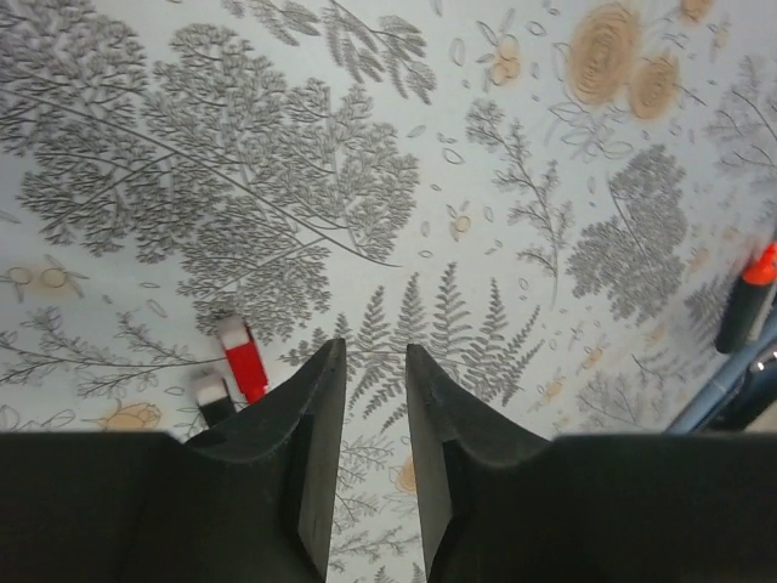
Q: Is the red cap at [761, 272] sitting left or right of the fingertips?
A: right
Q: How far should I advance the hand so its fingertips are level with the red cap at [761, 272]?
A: 14.7 cm
